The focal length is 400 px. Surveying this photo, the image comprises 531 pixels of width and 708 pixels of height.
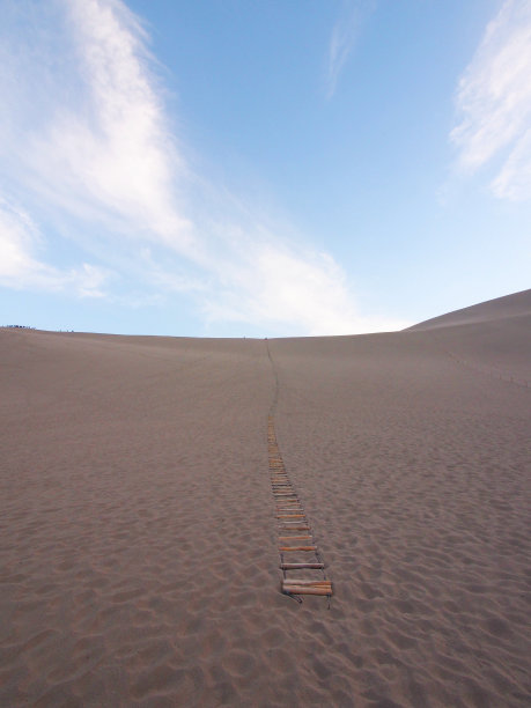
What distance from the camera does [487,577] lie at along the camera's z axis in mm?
5043

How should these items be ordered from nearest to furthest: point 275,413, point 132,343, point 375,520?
point 375,520 < point 275,413 < point 132,343

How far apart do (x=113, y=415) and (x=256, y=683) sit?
13.8 metres

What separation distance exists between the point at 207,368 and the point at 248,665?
82.5 feet

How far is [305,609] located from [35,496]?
19.8 ft

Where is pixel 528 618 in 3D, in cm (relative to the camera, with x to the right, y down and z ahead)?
(285, 287, 432)

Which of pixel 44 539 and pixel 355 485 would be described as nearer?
pixel 44 539

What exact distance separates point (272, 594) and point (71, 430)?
11.0 metres

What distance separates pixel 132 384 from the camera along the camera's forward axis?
21938 millimetres

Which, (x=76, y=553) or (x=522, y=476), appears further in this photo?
(x=522, y=476)

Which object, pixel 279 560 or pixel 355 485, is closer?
pixel 279 560

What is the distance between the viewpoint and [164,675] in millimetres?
3543

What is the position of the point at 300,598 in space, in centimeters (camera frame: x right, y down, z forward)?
(41, 286, 466)

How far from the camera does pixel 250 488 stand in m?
8.46

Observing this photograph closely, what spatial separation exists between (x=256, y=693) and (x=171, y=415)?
43.9ft

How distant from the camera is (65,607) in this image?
4.46 metres

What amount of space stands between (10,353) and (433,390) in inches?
1001

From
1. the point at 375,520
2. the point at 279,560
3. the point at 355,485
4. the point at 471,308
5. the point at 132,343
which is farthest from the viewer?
the point at 471,308

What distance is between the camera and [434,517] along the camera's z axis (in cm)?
688

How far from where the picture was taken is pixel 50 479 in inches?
350

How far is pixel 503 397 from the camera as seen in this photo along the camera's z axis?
60.5 feet

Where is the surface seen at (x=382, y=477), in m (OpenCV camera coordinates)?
(2.66, 2.81, 9.08)

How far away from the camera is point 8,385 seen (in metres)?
19.6
